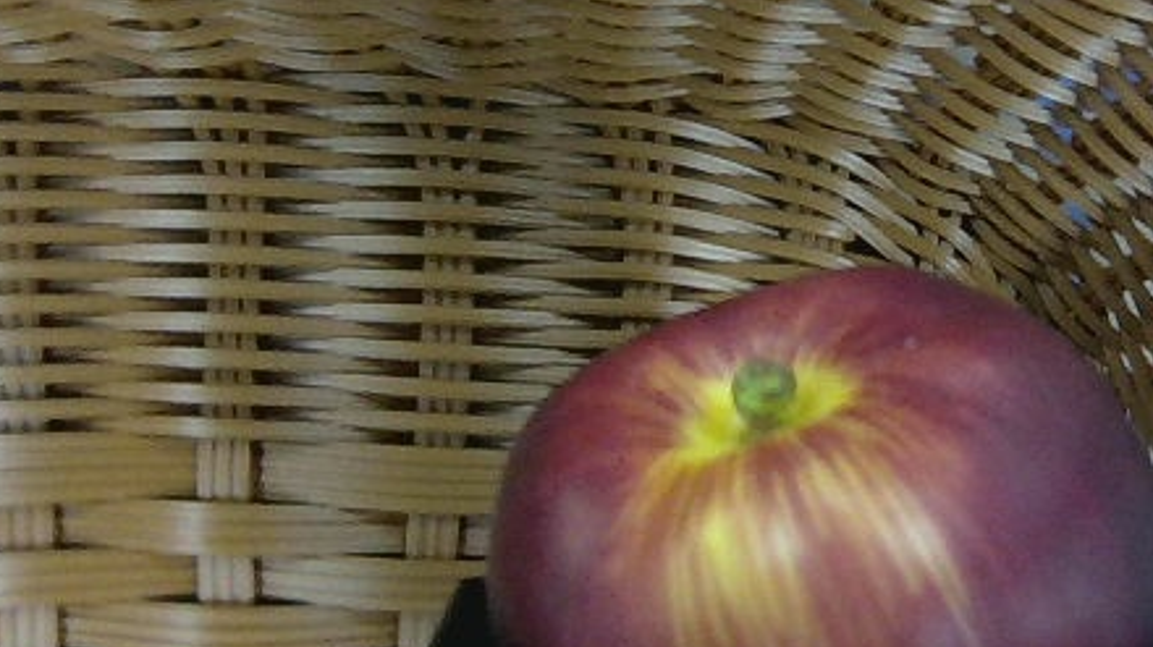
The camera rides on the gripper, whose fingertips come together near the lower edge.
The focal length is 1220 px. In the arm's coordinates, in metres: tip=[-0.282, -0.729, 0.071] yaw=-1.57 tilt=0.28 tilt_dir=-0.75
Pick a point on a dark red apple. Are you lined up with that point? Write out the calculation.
Dark red apple: at (842, 585)
Where the gripper would land: (831, 619)
Gap right in the picture ≈ -0.010 m
Gap up in the picture ≈ 0.014 m
Picture right, in the arm's axes = (cos(yaw), sin(yaw)) = (cos(-1.57), sin(-1.57)) = (0.001, -1.000)
Picture up, in the arm's axes = (-sin(yaw), cos(yaw)) = (1.000, 0.001)
Move = gap right * picture right + gap up * picture up = -0.010 * (0.001, -1.000) + 0.014 * (1.000, 0.001) = (0.014, 0.010) m
Goal = tip + move = (-0.282, -0.729) + (0.014, 0.010) = (-0.268, -0.719) m
Distance to move = sqrt(0.014^2 + 0.010^2) = 0.017 m
Lined up (within 0.02 m)? 0.017 < 0.02, so yes
